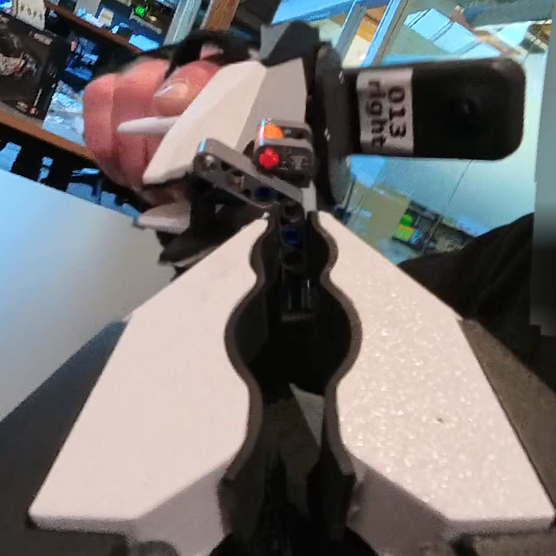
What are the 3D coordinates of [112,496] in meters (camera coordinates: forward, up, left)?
(0.067, -0.027, 0.020)

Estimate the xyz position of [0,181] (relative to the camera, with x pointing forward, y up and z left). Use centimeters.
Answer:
(66.2, 11.8, 34.1)

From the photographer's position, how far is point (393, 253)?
4.459 metres

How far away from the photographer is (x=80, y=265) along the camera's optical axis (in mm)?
531

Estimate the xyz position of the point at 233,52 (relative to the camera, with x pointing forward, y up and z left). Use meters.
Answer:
(0.191, 0.082, 0.016)

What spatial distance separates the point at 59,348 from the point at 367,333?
1.107 ft

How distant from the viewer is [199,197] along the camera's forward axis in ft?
0.487

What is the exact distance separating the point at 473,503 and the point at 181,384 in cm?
4.4

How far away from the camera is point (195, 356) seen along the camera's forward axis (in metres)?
0.087

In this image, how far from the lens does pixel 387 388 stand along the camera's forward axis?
8.0cm

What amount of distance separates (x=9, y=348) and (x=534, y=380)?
351 mm

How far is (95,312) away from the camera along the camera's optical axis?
453 millimetres

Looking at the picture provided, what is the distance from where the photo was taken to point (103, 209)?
29.17 inches

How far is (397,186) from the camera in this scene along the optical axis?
4.430 m

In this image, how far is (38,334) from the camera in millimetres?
385
